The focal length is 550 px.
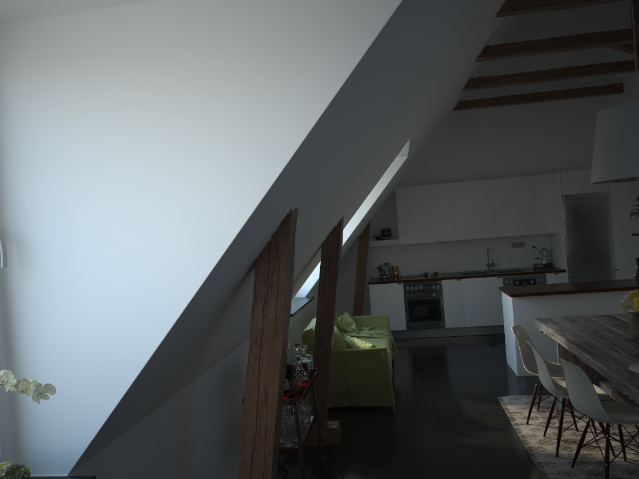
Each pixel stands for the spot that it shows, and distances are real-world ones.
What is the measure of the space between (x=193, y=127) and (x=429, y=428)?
375 cm

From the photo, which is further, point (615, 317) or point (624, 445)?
point (615, 317)

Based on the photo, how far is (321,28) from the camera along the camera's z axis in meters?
1.82

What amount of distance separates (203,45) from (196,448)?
228cm

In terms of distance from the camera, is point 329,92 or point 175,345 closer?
point 329,92

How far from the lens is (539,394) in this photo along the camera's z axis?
4890 millimetres

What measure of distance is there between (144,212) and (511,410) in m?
4.19

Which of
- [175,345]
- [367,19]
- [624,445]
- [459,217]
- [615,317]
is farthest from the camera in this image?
[459,217]

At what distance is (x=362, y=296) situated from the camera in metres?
8.72

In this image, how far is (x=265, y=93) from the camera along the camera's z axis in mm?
1850

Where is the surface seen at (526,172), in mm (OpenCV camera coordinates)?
(3344, -1081, 8919)

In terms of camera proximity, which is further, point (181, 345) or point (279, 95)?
point (181, 345)

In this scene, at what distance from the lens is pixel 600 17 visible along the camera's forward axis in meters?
8.16

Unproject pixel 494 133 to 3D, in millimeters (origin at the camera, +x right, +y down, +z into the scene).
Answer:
(2839, -1716, 8977)

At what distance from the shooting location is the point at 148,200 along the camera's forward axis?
192cm

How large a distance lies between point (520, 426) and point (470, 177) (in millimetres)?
5191

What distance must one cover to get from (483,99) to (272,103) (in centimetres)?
743

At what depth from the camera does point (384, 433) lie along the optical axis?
4696 millimetres

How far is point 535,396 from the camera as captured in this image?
465 centimetres

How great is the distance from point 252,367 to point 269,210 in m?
0.78

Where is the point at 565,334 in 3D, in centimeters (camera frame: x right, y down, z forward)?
(195, 76, 440)

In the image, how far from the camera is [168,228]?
191 cm

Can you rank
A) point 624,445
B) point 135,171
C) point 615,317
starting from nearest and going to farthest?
point 135,171, point 624,445, point 615,317
